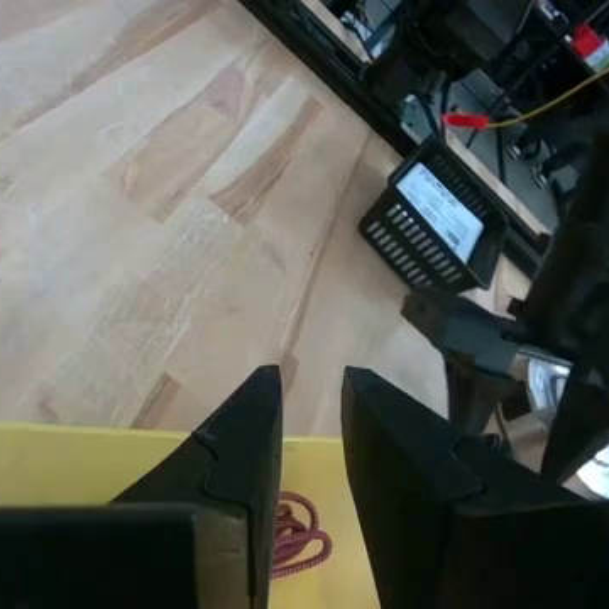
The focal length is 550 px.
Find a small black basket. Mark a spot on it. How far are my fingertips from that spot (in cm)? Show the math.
Where the fingertips would meet: at (323, 396), depth ≈ 10.9 cm
Small black basket: at (405, 237), depth ≈ 43.0 cm
Forward = object depth - fingertip depth = 43.0 - 10.9 = 32.1 cm
Right of the fingertips ≈ 9.4 cm
Down from the fingertips ≈ -6.9 cm
Total distance = √(forward² + right² + down²) = √(32.1² + 9.4² + (-6.9)²) = 34.2 cm
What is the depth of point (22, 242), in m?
0.254
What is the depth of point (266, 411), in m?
0.084
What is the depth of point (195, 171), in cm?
35.9
